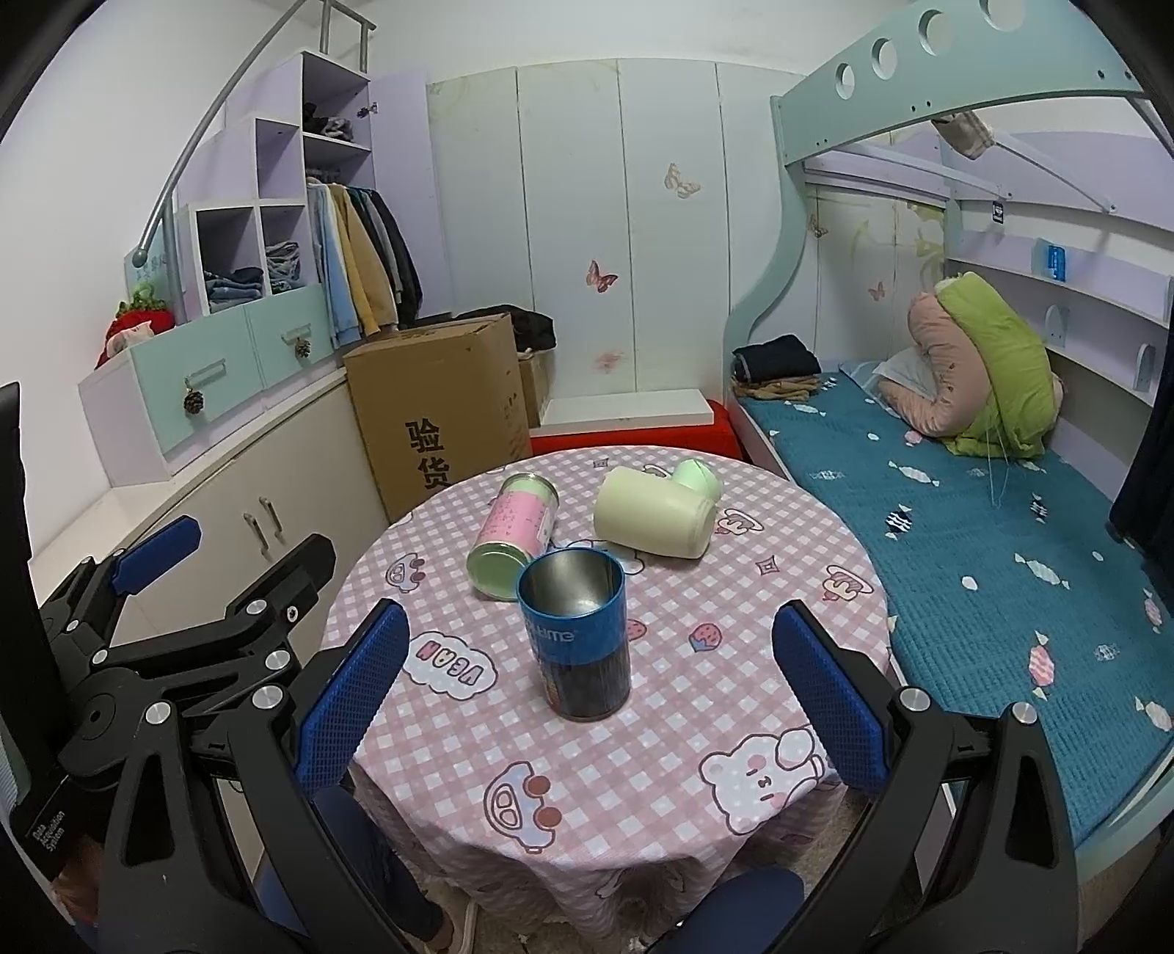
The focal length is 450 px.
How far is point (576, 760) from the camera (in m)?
0.260
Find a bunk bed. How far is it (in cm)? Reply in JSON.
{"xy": [954, 514], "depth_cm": 83.3}
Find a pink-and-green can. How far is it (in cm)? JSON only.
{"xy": [513, 535], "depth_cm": 39.4}
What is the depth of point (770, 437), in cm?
130.9
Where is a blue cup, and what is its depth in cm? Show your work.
Pixel: (579, 635)
Edges: (529, 637), (625, 631)
Apparent size = sqrt((625 - 529)^2 + (637 - 631)^2) = 96 px
Real size ≈ 5.7 cm
Depth = focal length * real size / apparent size = 450 * 5.7 / 96 = 26.7 cm
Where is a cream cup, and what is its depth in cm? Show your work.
Pixel: (656, 515)
Edges: (596, 497), (712, 533)
Apparent size = sqrt((712 - 596)^2 + (533 - 497)^2) = 121 px
Real size ≈ 11.4 cm
Depth = focal length * real size / apparent size = 450 * 11.4 / 121 = 42.4 cm
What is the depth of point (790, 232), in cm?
146.9
